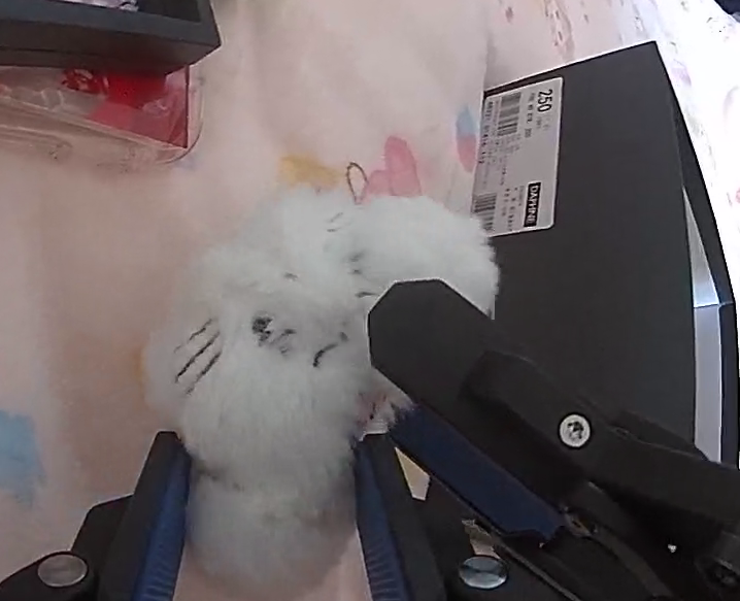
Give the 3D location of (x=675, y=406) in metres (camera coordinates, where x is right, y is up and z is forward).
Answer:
(0.110, -0.037, 0.205)

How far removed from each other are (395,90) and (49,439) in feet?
0.604

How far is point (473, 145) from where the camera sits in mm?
301

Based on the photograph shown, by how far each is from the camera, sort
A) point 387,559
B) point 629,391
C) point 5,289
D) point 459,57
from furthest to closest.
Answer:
point 459,57
point 629,391
point 5,289
point 387,559

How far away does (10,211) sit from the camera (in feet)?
0.386

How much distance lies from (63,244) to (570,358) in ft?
0.612

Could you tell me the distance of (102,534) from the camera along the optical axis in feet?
0.274

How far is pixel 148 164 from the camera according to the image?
0.151 metres

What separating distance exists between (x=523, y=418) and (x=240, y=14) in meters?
0.152

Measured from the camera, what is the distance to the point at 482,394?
0.098 metres

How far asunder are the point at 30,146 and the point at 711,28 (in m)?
1.333

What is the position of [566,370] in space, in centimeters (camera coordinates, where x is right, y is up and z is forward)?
(7.7, -2.7, 23.7)

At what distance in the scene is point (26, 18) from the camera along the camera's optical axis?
0.093 m

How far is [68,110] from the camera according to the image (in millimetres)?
127

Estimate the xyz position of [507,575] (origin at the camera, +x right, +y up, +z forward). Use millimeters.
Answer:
(20, -37, 80)

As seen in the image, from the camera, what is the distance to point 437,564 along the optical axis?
0.272ft

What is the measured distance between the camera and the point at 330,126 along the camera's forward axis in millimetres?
209

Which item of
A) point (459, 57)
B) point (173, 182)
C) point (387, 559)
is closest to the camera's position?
point (387, 559)

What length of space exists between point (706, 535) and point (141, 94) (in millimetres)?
149

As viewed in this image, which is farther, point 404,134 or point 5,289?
point 404,134

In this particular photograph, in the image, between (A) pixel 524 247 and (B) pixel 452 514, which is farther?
(A) pixel 524 247

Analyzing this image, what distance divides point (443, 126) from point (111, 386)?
188mm

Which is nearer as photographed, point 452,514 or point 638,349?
point 452,514
